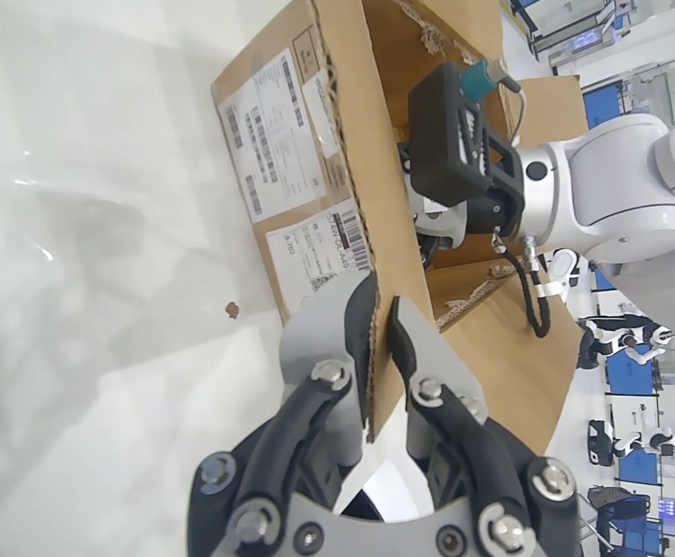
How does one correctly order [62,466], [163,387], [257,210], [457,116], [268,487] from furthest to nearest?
[257,210], [163,387], [62,466], [457,116], [268,487]

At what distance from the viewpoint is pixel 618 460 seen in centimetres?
484.4

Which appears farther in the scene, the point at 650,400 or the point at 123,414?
the point at 650,400

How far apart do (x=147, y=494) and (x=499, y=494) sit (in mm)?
250

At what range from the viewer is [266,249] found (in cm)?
30.1

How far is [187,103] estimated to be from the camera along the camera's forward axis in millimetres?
286

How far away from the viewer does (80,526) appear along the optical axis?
0.640ft

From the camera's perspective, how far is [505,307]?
297mm

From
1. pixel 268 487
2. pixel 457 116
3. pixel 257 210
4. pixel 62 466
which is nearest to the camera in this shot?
pixel 268 487

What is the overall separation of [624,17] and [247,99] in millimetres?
7606

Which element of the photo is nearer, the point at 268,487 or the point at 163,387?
the point at 268,487

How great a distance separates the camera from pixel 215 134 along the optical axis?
0.985 ft

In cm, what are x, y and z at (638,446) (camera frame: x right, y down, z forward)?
(494.4, 276.2, 463.5)

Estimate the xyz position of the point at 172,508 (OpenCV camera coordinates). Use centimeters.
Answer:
(-11.8, 16.2, 23.0)

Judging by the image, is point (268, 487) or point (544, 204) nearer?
point (268, 487)

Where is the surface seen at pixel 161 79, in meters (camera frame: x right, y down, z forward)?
(-0.134, -0.151, 0.273)

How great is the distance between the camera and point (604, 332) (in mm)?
4429

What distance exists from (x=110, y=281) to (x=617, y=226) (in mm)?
344

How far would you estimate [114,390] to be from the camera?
0.222 meters

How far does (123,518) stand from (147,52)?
1.076 feet

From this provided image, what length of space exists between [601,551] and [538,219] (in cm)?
552.4

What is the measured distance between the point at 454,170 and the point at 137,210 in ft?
0.707

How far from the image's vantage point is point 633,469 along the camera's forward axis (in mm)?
4795
